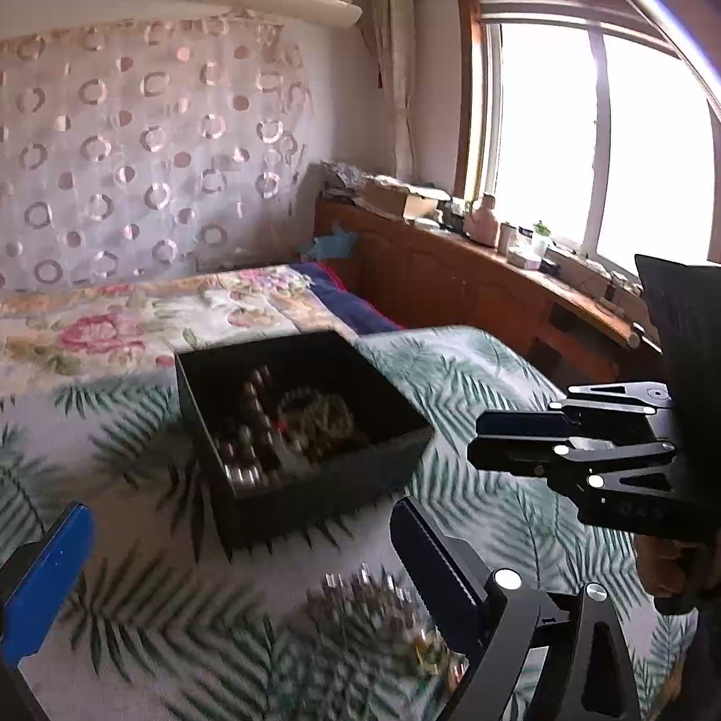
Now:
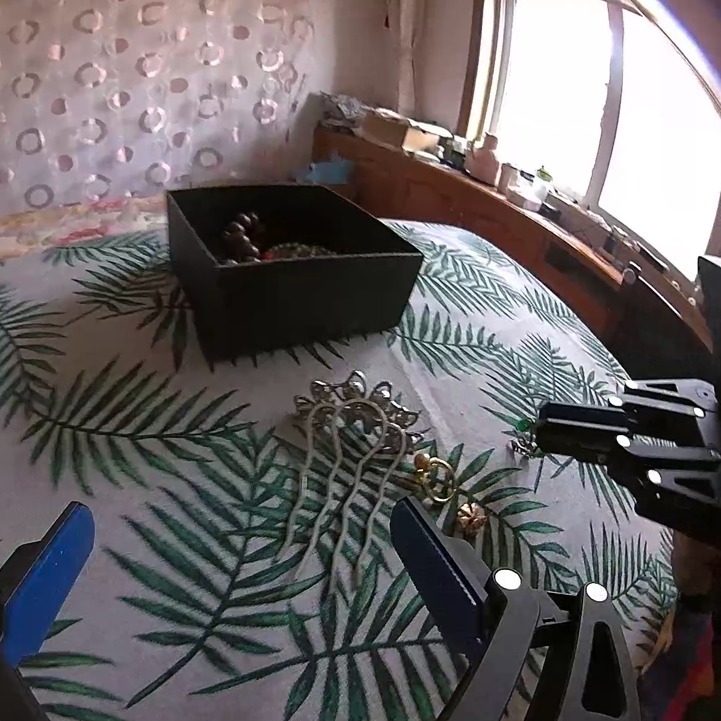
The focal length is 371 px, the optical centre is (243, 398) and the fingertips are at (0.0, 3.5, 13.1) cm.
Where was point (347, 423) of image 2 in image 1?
[354, 609]
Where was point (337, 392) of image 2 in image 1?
[345, 583]
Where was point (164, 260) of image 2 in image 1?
[176, 416]
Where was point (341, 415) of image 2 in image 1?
[348, 604]
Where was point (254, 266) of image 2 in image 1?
[267, 492]
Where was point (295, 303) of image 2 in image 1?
[305, 503]
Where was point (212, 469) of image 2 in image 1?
[234, 658]
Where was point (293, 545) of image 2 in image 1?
[304, 719]
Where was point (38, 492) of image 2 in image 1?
[81, 676]
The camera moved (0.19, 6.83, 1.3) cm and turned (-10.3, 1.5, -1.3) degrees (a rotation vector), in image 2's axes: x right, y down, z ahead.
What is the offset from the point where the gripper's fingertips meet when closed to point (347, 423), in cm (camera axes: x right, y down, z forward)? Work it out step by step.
Same point in image 1: (354, 609)
Lens distortion: too large to triangulate
Depth by eye ≈ 17.2 cm
Right of the camera ≈ 5.0 cm
Down from the camera ≈ 1.2 cm
Offset = (right, down, depth) - fingertips = (5.0, 1.2, 17.2) - (0.0, 3.5, 13.1) = (5.0, -2.3, 4.1) cm
Between the fingers? no
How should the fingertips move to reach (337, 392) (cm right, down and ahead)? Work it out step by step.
Same point in image 1: (345, 583)
Lens distortion: too large to triangulate
Depth by eye ≈ 17.1 cm
Right of the camera ≈ 4.5 cm
Down from the camera ≈ -0.3 cm
Offset = (right, down, depth) - fingertips = (4.5, -0.3, 17.1) - (0.0, 3.5, 13.1) = (4.5, -3.8, 4.0) cm
Between the fingers? no
